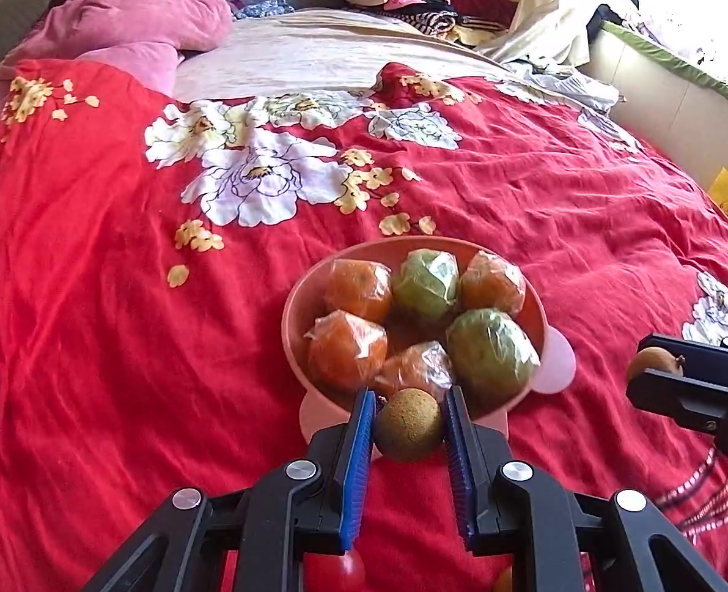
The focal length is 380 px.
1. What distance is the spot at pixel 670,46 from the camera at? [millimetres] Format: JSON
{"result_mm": 1078}
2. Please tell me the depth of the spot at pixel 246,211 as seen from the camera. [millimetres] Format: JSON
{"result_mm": 275}
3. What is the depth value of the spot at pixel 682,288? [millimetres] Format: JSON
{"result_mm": 235}
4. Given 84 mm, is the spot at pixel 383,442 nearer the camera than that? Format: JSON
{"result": false}
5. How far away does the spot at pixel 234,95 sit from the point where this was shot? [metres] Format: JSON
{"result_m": 0.505}
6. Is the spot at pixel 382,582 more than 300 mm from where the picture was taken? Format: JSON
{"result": false}
